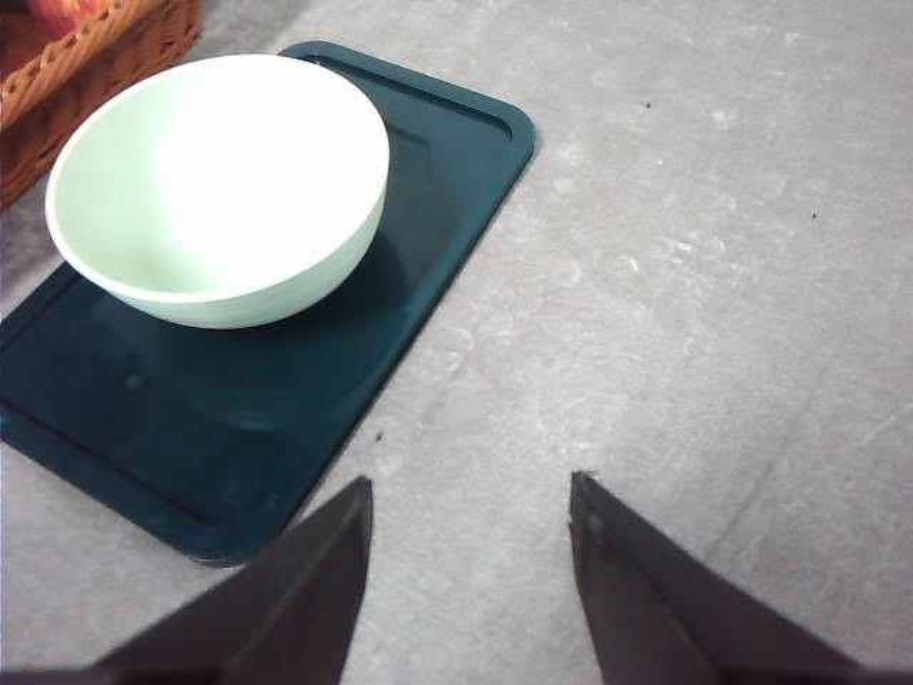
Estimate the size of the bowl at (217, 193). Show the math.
Actual size: about 12.7 cm
Edges: (47, 191), (384, 191)
Apparent size = 384 - 47 = 337 px
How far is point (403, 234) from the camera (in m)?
0.313
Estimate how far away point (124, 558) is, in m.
0.241
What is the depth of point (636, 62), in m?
0.379
